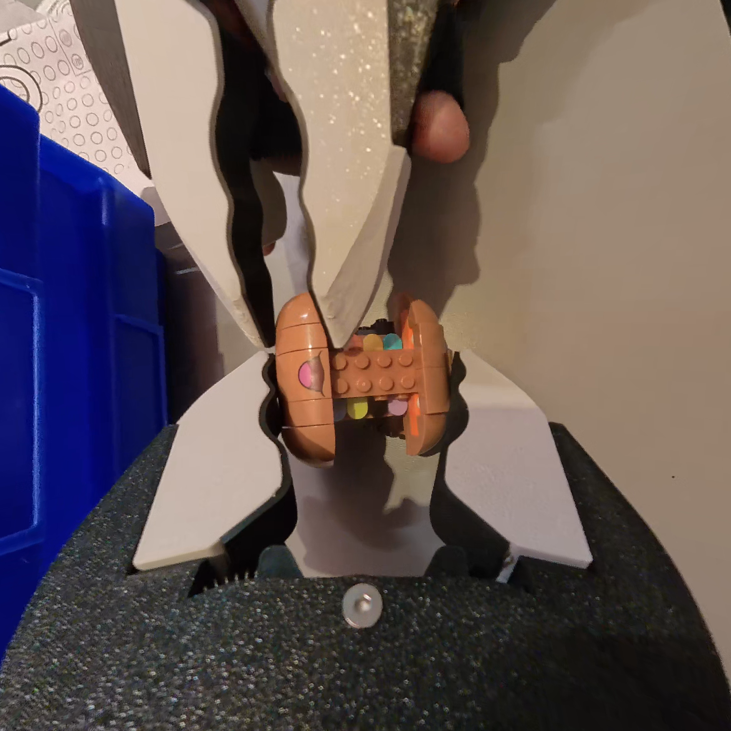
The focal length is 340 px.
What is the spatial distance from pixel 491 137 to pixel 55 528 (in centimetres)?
23.1

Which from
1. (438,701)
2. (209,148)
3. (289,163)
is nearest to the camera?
(438,701)

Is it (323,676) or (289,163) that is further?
(289,163)

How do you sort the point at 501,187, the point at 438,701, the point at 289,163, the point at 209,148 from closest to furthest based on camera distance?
the point at 438,701
the point at 209,148
the point at 289,163
the point at 501,187

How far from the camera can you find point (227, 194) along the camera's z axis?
0.303ft

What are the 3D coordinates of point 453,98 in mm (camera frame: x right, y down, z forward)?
(24, -72, 93)

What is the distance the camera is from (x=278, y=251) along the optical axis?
18.2 cm

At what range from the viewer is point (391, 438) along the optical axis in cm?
15.7

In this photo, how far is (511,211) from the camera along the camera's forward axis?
15.8 cm

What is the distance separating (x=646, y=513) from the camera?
132mm

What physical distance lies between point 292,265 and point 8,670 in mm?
165

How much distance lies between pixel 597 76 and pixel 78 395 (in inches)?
10.03

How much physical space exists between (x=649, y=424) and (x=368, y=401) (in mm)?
115

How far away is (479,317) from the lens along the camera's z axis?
15.5cm

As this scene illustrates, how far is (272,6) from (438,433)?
0.12 meters

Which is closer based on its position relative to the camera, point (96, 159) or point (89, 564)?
point (89, 564)

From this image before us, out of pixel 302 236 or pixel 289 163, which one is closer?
pixel 289 163

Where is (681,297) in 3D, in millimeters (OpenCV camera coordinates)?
(130, -28, 139)

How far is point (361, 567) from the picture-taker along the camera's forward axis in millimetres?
153

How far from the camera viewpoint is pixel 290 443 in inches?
4.25

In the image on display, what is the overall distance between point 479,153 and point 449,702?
0.20m

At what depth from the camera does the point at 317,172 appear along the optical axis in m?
0.09

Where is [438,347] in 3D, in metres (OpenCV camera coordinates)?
(0.026, -0.006, 0.120)
